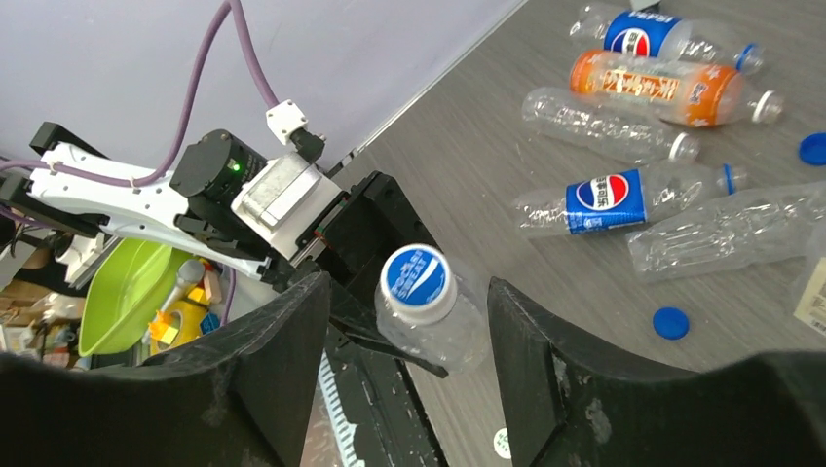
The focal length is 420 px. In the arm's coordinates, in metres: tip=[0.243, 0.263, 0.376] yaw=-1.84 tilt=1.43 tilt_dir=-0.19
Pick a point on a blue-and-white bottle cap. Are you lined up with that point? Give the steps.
Blue-and-white bottle cap: pixel (417, 282)
Spot straight below the gripper: (438, 303)
Offset right in the image ≈ -0.007 m
Offset up in the image ≈ 0.009 m
Image right, in the arm's axes = (cos(yaw), sin(yaw)) = (cos(-1.84), sin(-1.84)) = (-0.266, -0.964)
Image up, in the arm's axes = (-sin(yaw), cos(yaw)) = (0.964, -0.266)
Move = offset right × image right + offset up × image up = -0.007 × (-0.266, -0.964) + 0.009 × (0.964, -0.266) = (0.011, 0.004) m
New position = tip + move = (0.243, 0.263) + (0.011, 0.004) = (0.254, 0.267) m
Length of the move = √(0.011² + 0.004²) = 0.012 m
Lined up (within 0.02 m)? 0.012 < 0.02, so yes
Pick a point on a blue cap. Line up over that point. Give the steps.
Blue cap: pixel (669, 316)
Spot straight below the gripper: (438, 303)
Offset right in the image ≈ 0.084 m
Offset up in the image ≈ 0.075 m, ignoring height (the point only appears below the landing spot because of the viewpoint)
Image right, in the arm's axes = (cos(yaw), sin(yaw)) = (cos(-1.84), sin(-1.84)) = (-0.266, -0.964)
Image up, in the arm's axes = (-sin(yaw), cos(yaw)) = (0.964, -0.266)
Move = offset right × image right + offset up × image up = 0.084 × (-0.266, -0.964) + 0.075 × (0.964, -0.266) = (0.050, -0.101) m
New position = tip + move = (0.243, 0.263) + (0.050, -0.101) = (0.293, 0.162) m
Length of the move = √(0.050² + (-0.101)²) = 0.113 m
Lined up already (within 0.02 m)? 0.113 ≥ 0.02, so no
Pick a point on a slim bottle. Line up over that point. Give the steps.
Slim bottle: pixel (695, 94)
Spot straight below the gripper: (438, 303)
Offset right in the image ≈ 0.168 m
Offset up in the image ≈ 0.282 m
Image right, in the arm's axes = (cos(yaw), sin(yaw)) = (cos(-1.84), sin(-1.84)) = (-0.266, -0.964)
Image up, in the arm's axes = (-sin(yaw), cos(yaw)) = (0.964, -0.266)
Move = offset right × image right + offset up × image up = 0.168 × (-0.266, -0.964) + 0.282 × (0.964, -0.266) = (0.227, -0.237) m
New position = tip + move = (0.243, 0.263) + (0.227, -0.237) = (0.470, 0.026) m
Length of the move = √(0.227² + (-0.237)²) = 0.328 m
Lined up already (within 0.02 m)? 0.328 ≥ 0.02, so no
